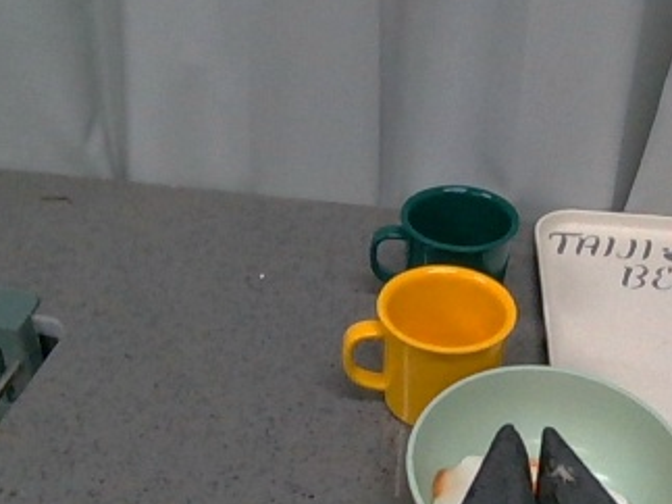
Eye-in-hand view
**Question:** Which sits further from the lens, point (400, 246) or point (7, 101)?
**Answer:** point (7, 101)

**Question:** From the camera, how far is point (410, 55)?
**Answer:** 62.2 cm

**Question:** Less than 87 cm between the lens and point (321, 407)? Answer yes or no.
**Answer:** yes

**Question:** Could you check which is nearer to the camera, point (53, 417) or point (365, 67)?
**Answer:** point (53, 417)

